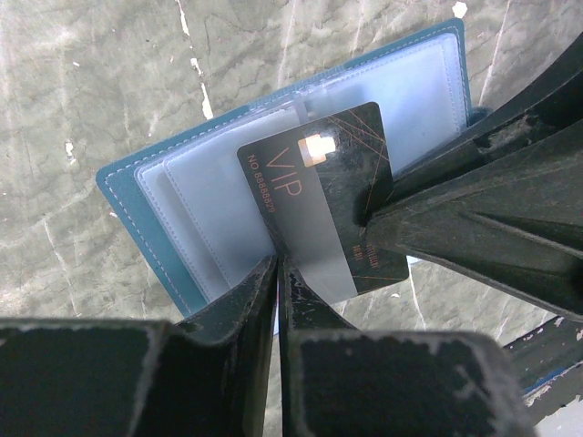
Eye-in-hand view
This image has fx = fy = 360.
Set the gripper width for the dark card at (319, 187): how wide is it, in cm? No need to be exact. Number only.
5
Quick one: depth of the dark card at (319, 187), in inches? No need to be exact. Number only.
5
